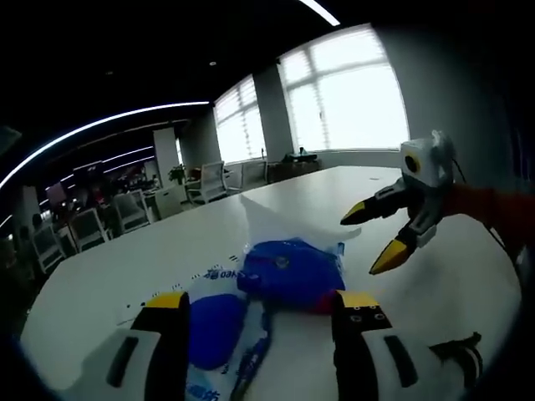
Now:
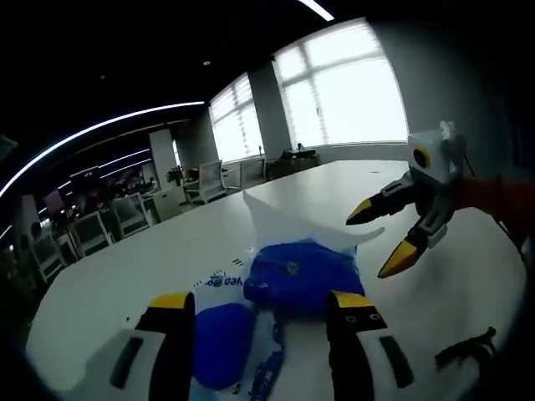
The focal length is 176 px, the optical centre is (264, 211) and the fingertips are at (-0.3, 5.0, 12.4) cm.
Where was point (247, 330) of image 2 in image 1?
[238, 318]
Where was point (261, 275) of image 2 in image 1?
[253, 269]
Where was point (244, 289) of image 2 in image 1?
[237, 281]
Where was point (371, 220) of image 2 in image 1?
[364, 221]
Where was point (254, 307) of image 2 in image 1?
[246, 297]
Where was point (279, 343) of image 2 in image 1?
[266, 330]
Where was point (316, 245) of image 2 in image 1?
[302, 243]
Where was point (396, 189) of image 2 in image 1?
[389, 193]
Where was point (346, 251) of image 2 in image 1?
[330, 249]
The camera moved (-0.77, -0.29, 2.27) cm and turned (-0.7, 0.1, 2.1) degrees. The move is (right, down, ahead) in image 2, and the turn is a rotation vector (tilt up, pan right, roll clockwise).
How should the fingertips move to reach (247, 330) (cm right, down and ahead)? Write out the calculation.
Match in image 1: (238, 318)
Lens distortion: too large to triangulate
Estimated depth ≈ 15.7 cm
Right of the camera ≈ -1.8 cm
Down from the camera ≈ 12.7 cm
Offset = (right, down, depth) - fingertips = (-1.8, 12.7, 15.7) - (-0.3, 5.0, 12.4) = (-1.5, 7.7, 3.3) cm
Would the fingertips close on that exact spot? no
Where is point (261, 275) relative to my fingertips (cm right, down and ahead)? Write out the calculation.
Match in image 1: (253, 269)
Lens distortion: small
Corrected for the turn = (253, 269) rotated by (0.7, -0.1, -2.1) degrees = (255, 267)
Parallax in y = 267 - 275 = -8 px, too small to triangulate
Estimated depth ≈ 18.0 cm
Right of the camera ≈ -0.3 cm
Down from the camera ≈ 6.9 cm
Offset = (right, down, depth) - fingertips = (-0.3, 6.9, 18.0) - (-0.3, 5.0, 12.4) = (0.0, 1.9, 5.6) cm
Would the fingertips close on that exact spot? no
